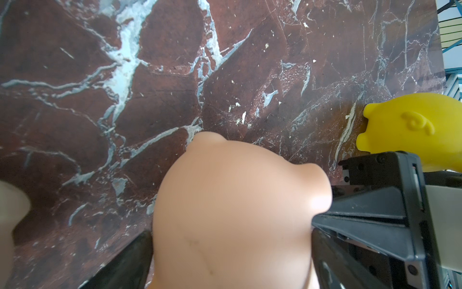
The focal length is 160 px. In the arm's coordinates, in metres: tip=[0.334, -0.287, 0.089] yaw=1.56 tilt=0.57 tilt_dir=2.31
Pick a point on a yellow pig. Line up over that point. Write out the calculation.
Yellow pig: at (412, 125)
Going straight down, the gripper lands at: (230, 235)
Gap right in the picture ≈ 0.240 m
Gap up in the picture ≈ 0.061 m
Picture right, in the arm's axes = (cos(yaw), sin(yaw)) = (cos(1.56), sin(1.56)) = (0.011, 1.000)
Picture up, in the arm's axes = (-sin(yaw), cos(yaw)) = (-1.000, 0.011)
Move = gap right * picture right + gap up * picture up = 0.240 * (0.011, 1.000) + 0.061 * (-1.000, 0.011) = (-0.058, 0.241) m
Target = tip + move = (0.334, -0.287) + (-0.058, 0.241) = (0.276, -0.046) m
Length of the move = sqrt((-0.058)^2 + 0.241^2) = 0.248 m
Lined up already (within 0.02 m)? 0.248 >= 0.02, so no
